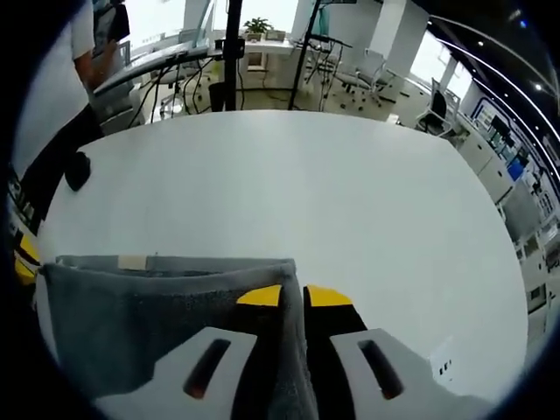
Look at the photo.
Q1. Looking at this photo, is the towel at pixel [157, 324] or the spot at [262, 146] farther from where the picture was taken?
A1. The spot at [262, 146], by depth.

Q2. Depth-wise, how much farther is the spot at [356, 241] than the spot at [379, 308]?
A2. 4.2cm, approximately.

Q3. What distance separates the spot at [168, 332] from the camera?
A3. 9.9cm from the camera.

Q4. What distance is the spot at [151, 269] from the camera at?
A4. The camera is 12.9cm from the spot at [151, 269].

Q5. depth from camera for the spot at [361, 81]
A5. About 207.6cm from the camera.

